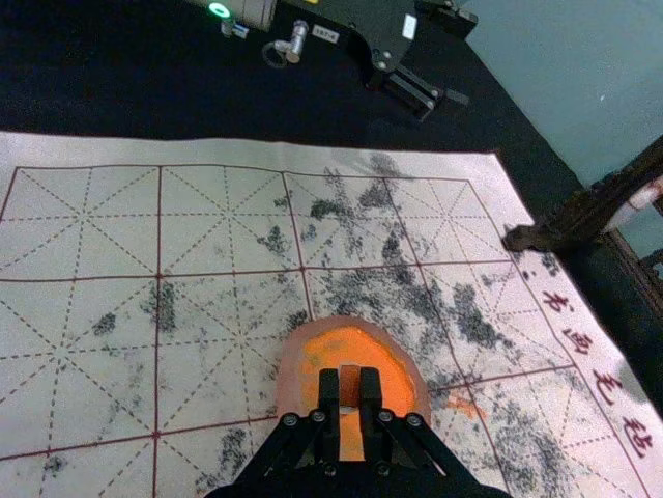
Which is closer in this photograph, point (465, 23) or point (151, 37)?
point (465, 23)

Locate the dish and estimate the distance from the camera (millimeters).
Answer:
(291, 377), 239 millimeters

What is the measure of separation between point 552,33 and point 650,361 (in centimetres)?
39.8

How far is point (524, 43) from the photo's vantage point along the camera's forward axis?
540 mm

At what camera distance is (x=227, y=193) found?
0.324m

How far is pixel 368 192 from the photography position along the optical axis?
370 millimetres

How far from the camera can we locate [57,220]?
274 millimetres

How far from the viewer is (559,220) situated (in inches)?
13.64

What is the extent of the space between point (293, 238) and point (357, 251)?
2.05 inches

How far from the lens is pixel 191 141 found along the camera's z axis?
13.65 inches

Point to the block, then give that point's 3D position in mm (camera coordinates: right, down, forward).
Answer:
[349,387], at (8, 52, 155)

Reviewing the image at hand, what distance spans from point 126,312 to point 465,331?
23.4cm

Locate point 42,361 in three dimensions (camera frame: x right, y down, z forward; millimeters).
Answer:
(-157, 62, 222)

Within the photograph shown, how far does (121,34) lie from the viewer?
41.3 cm

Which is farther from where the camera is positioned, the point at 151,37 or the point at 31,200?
the point at 151,37

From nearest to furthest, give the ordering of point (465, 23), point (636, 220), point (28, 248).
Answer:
point (28, 248)
point (465, 23)
point (636, 220)

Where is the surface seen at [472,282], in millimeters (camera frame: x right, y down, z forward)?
(119, 28, 336)

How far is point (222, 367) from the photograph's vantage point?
0.244 m

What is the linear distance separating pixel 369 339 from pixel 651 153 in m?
0.246
